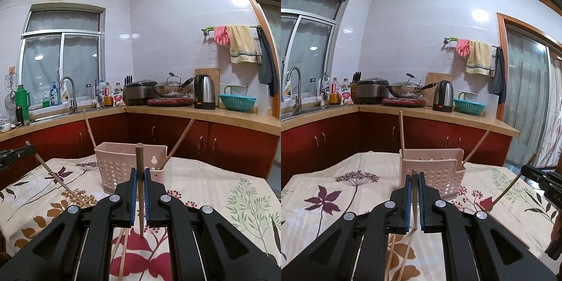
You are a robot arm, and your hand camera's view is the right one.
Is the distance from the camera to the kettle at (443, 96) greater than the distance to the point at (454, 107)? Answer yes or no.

no

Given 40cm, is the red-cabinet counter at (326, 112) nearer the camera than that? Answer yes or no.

no

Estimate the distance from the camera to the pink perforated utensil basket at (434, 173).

31.7cm

